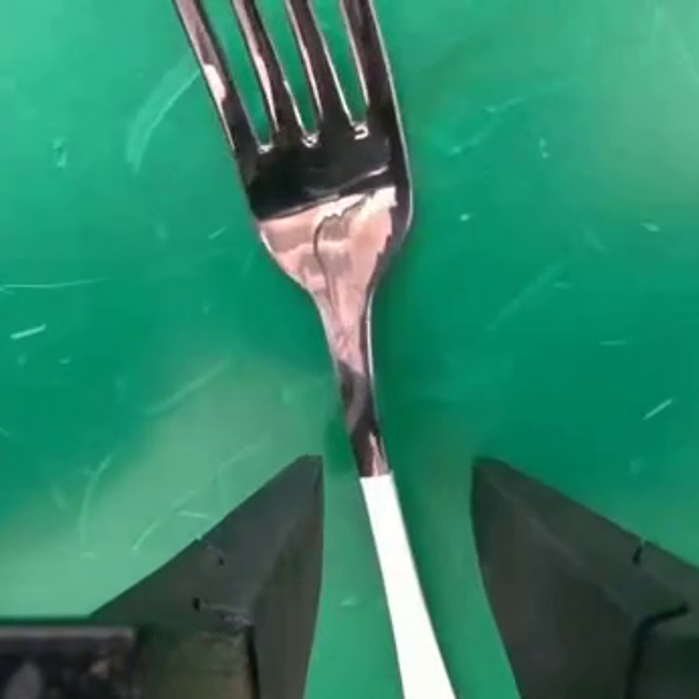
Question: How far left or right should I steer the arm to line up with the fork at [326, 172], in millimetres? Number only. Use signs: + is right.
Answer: -13

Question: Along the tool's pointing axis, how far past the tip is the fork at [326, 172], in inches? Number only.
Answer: 0.2

